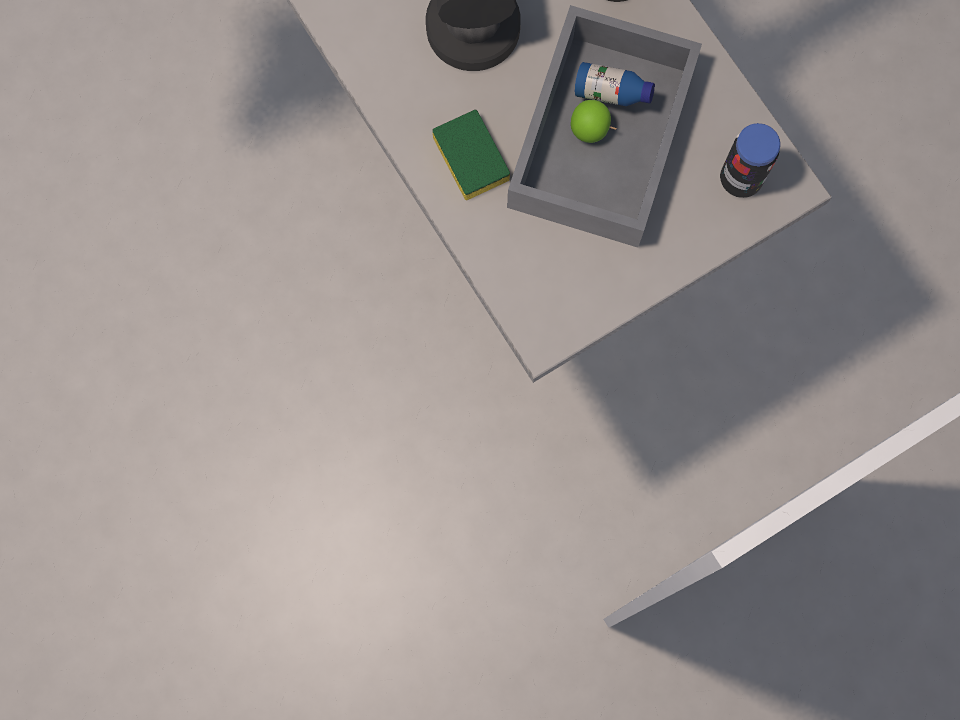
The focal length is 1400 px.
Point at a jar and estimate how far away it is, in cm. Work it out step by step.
Position in the image: (750, 160)
Edges: (730, 150), (770, 170)
Apparent span = sqrt((770 - 730)**2 + (170 - 150)**2) = 45 px
Real span ~ 6.2 cm
Depth = focal length * real span / apparent span = 1400 * 6.2 / 45 = 192.9 cm
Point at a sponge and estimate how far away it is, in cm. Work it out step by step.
Position in the image: (471, 154)
Edges: (453, 120), (489, 189)
Apparent span = sqrt((489 - 453)**2 + (189 - 120)**2) = 78 px
Real span ~ 11.8 cm
Depth = focal length * real span / apparent span = 1400 * 11.8 / 78 = 211.8 cm
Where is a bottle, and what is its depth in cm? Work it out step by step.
Position in the image: (612, 85)
Edges: (576, 78), (653, 93)
Apparent span = sqrt((653 - 576)**2 + (93 - 78)**2) = 78 px
Real span ~ 11.4 cm
Depth = focal length * real span / apparent span = 1400 * 11.4 / 78 = 204.6 cm
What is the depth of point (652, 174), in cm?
198.4
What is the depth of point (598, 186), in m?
2.06
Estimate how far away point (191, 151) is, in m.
3.03
